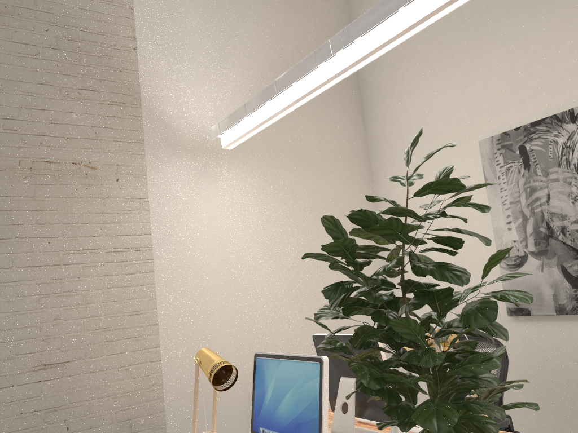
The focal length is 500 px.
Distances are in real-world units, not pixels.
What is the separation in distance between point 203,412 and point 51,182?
1.65 meters

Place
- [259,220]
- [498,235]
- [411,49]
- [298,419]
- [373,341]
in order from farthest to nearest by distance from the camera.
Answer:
[411,49] → [259,220] → [498,235] → [298,419] → [373,341]

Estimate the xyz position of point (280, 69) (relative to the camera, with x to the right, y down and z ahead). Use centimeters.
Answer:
(-6, -122, 394)

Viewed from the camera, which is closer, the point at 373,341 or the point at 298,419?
the point at 373,341

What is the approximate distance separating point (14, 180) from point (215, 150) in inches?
49.9

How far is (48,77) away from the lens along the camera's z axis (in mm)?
2928

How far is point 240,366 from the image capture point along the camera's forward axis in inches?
130

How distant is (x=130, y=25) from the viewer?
3.28 metres

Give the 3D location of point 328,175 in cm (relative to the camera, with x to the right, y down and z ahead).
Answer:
(32, -39, 403)

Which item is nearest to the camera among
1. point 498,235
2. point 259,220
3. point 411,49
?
point 498,235

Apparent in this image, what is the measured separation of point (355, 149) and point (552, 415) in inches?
94.7

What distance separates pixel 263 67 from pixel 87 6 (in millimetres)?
1294

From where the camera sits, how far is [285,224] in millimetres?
3707

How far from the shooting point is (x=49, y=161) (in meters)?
2.85

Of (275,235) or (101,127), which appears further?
(275,235)

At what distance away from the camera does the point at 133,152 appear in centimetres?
314

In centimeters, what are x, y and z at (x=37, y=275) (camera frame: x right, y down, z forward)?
(-136, 28, 271)

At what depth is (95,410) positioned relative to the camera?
9.06 feet

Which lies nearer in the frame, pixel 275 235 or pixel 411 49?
pixel 275 235

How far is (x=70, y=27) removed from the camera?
305 cm

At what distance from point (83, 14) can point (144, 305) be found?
184 centimetres

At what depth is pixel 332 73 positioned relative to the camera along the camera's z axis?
2.26 m

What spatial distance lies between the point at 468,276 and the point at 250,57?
124 inches
